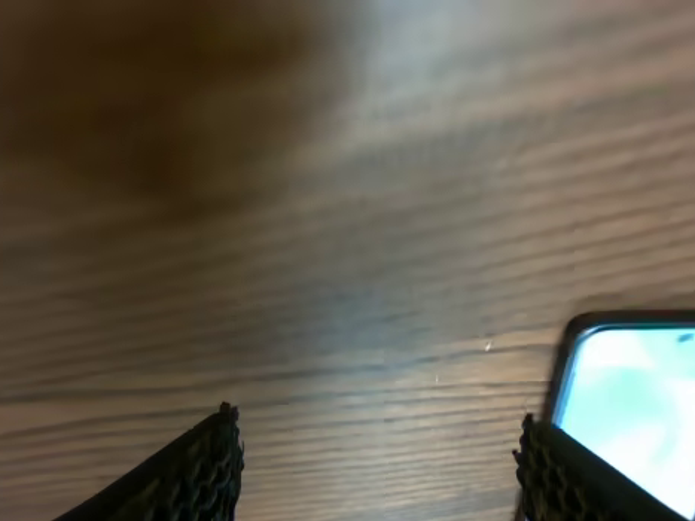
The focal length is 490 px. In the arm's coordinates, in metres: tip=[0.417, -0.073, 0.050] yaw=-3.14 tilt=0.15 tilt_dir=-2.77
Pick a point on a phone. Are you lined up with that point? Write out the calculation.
Phone: pixel (660, 401)
Where the gripper would land: (356, 308)
Offset right in the picture: about 0.104 m
Offset up in the picture: about -0.039 m
Picture right, in the arm's axes = (cos(yaw), sin(yaw)) = (cos(-3.14), sin(-3.14)) = (-1.000, -0.002)
Picture up, in the arm's axes = (-sin(yaw), cos(yaw)) = (0.002, -1.000)
Move = offset right * picture right + offset up * picture up = 0.104 * (-1.000, -0.002) + (-0.039) * (0.002, -1.000) = (-0.104, 0.039) m
New position = tip + move = (0.417, -0.073) + (-0.104, 0.039) = (0.313, -0.034) m
Length of the move = sqrt((-0.104)^2 + 0.039^2) = 0.111 m
Lined up (within 0.02 m)? 0.111 >= 0.02, so no
